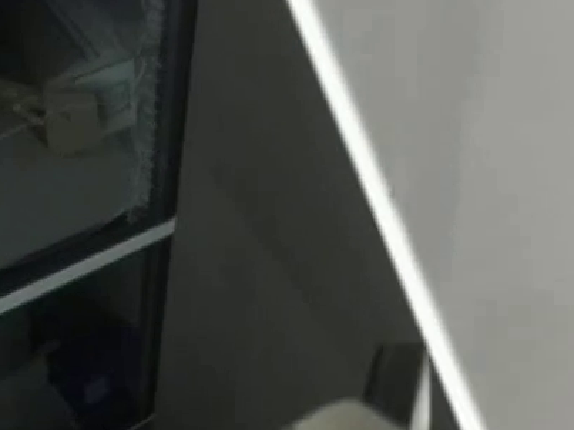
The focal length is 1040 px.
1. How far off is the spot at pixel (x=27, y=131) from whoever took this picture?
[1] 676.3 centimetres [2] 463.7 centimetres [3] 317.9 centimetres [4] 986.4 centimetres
[3]
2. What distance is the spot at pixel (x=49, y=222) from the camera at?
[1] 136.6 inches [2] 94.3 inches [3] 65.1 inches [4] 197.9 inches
[1]
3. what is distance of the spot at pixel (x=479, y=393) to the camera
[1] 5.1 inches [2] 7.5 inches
[2]
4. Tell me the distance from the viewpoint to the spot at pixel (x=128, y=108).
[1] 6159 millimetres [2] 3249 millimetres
[2]
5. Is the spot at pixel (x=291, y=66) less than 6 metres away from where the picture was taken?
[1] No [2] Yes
[2]
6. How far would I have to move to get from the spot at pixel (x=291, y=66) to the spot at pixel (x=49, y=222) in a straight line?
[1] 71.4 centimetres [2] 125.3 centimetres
[2]
